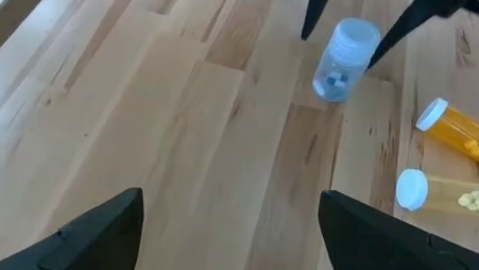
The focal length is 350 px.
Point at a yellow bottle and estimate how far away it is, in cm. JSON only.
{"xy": [449, 125], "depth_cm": 25.2}
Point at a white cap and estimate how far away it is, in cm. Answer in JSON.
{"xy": [413, 184], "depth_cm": 22.7}
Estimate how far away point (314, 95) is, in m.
0.286
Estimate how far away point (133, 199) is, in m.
0.096
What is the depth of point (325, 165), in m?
0.256
